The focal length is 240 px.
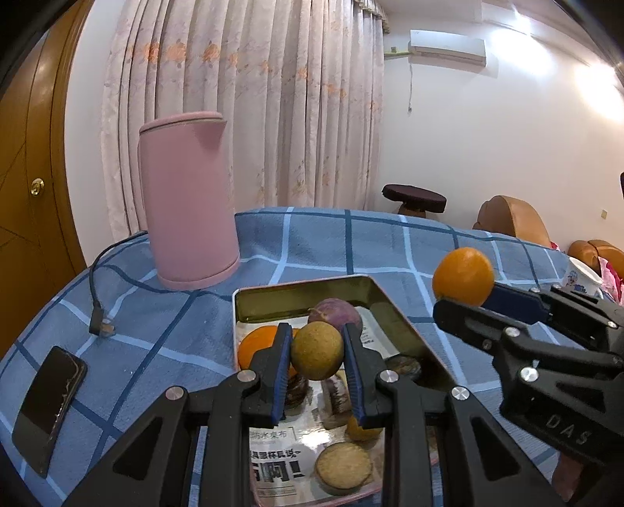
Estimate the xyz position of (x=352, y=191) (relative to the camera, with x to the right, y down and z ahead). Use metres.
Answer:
(0.357, -0.721, 2.142)

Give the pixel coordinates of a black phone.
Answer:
(49, 402)

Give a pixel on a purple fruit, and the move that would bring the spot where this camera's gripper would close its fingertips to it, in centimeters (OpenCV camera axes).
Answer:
[336,310], offset (1.9, 0.1, 7.3)

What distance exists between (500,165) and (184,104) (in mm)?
2672

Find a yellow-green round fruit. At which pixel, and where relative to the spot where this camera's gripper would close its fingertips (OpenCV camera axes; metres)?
(317,350), offset (0.001, 0.001, -0.030)

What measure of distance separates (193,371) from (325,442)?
0.131 m

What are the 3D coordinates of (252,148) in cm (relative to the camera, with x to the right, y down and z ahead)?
(-31.1, -60.4, 107.1)

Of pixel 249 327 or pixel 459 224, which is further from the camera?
pixel 459 224

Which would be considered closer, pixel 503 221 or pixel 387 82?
pixel 503 221

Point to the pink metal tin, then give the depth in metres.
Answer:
[406,330], 0.202 metres

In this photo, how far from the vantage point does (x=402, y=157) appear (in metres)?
2.280

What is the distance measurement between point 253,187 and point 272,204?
0.192 m

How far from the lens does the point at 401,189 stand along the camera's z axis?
2.038 meters

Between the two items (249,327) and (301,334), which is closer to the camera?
(301,334)

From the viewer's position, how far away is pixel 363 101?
178.2 centimetres

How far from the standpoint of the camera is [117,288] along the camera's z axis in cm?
25.9

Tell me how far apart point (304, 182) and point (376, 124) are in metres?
1.322

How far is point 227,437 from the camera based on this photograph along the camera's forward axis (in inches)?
1.95

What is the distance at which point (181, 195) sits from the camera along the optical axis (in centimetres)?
24.4

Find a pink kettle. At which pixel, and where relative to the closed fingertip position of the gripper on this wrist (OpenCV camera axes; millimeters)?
(187, 213), offset (-154, -103, 128)

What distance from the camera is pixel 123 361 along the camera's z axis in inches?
6.89

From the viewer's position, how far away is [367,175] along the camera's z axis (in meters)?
2.252
